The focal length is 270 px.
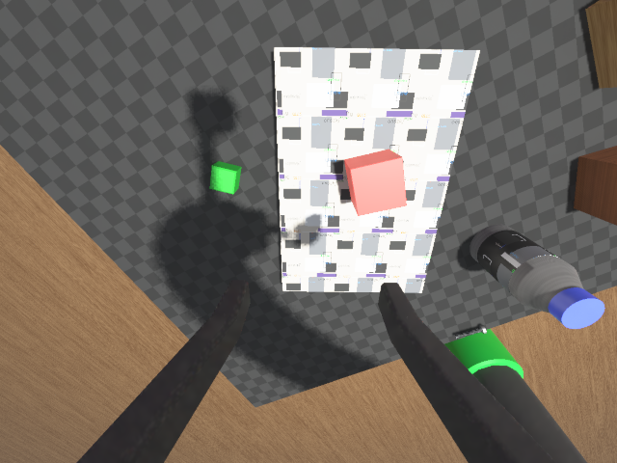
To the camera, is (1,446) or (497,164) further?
(1,446)

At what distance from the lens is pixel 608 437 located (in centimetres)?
152.1

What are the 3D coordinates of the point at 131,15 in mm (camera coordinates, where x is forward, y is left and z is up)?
(219, 143, 175)

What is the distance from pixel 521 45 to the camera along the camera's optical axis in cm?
22.6

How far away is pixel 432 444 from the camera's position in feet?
5.106

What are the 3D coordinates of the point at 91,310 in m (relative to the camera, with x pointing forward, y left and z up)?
(1.139, 0.917, -0.331)

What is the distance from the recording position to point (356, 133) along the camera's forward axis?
0.786 ft

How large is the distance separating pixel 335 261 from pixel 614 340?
1675mm

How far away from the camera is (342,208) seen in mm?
270

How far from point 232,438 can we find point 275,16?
193.3 centimetres

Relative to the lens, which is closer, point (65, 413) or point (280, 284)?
point (280, 284)

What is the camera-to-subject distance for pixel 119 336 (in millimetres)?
1202

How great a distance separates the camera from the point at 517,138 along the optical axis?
0.258 m

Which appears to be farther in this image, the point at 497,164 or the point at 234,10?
the point at 497,164

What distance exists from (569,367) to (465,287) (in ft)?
4.988

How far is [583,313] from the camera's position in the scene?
0.673 ft

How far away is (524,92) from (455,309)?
0.248 metres

